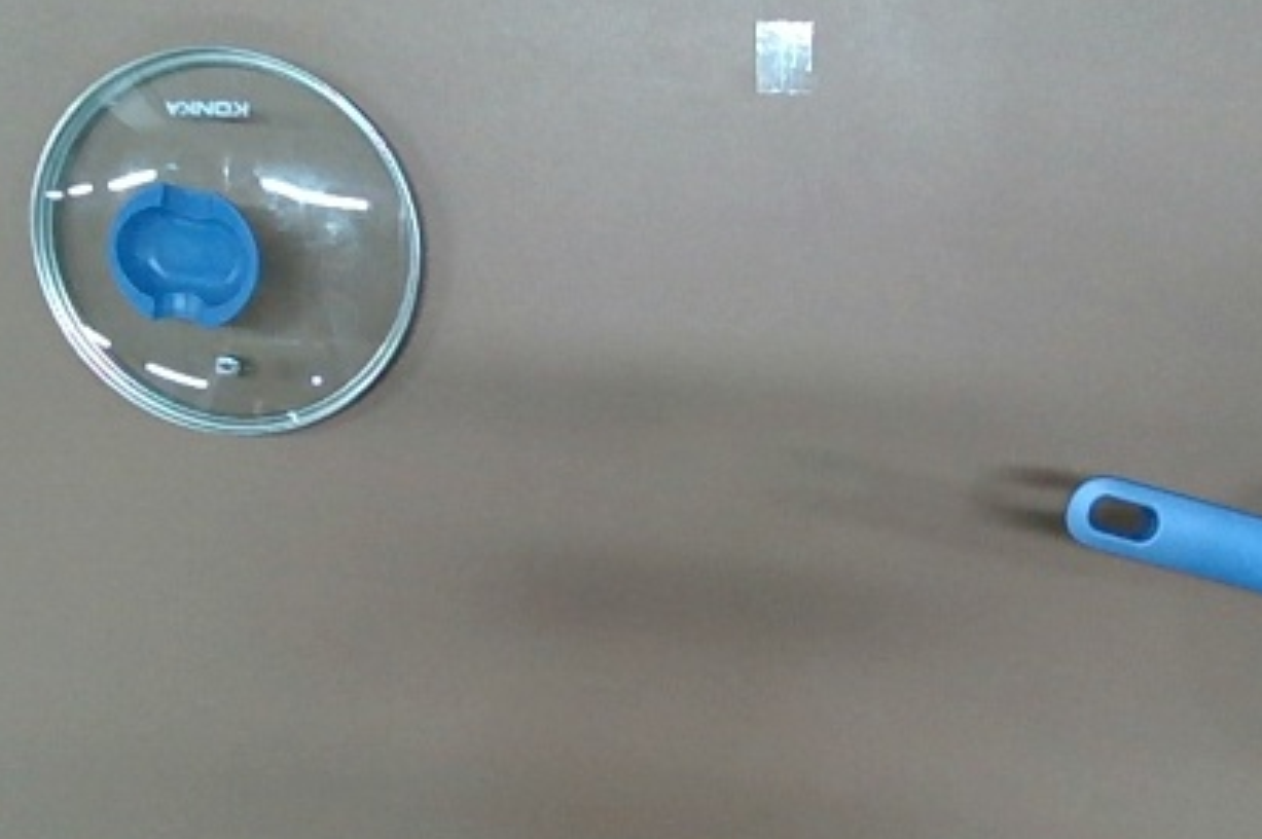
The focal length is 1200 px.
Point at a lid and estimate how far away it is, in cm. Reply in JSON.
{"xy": [226, 242], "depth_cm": 48.6}
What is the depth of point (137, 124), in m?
0.517
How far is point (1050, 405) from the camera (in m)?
0.549
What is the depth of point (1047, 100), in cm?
51.8
